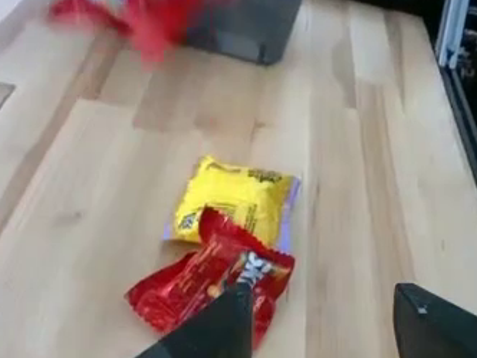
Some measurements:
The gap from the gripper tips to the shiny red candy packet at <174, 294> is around 15.3 cm.
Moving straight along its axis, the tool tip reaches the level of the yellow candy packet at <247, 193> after 18.5 cm.
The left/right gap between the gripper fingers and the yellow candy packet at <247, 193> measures 3.3 cm left.
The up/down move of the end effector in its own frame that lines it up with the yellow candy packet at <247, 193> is 2.8 cm down.
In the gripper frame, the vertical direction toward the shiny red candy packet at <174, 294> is down.
